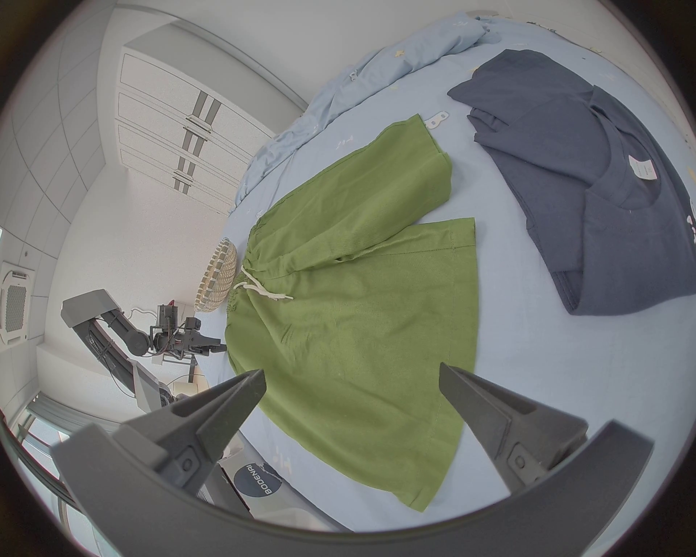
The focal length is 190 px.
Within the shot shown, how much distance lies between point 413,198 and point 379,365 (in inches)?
6.53

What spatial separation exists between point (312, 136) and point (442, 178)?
0.617 metres

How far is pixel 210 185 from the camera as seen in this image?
1588mm

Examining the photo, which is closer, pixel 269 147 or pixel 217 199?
pixel 269 147

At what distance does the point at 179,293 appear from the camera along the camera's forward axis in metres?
2.444

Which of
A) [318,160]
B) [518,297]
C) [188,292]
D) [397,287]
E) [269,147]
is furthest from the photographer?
[188,292]

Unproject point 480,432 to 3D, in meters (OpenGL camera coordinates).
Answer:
(0.052, -0.059, -0.050)

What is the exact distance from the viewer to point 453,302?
0.142 m

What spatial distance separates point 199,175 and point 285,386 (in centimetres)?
220.0

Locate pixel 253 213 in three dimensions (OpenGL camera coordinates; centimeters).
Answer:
(-38.0, 26.7, -69.1)

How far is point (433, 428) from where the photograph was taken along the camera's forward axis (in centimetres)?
11.8

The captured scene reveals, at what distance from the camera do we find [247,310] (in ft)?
1.185

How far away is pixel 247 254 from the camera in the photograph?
441mm

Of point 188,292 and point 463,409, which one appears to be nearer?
point 463,409

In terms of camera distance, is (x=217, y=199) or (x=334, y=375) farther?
(x=217, y=199)

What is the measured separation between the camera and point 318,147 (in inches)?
19.11

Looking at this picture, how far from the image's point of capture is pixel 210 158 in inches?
49.27

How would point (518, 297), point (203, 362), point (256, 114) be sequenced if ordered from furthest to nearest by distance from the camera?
1. point (256, 114)
2. point (203, 362)
3. point (518, 297)

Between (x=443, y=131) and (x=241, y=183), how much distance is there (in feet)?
3.995

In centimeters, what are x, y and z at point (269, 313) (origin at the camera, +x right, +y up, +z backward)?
(-13.1, -5.8, -30.0)

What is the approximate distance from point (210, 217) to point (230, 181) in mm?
849

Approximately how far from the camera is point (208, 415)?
43 mm

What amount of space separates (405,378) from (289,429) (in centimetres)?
16.6
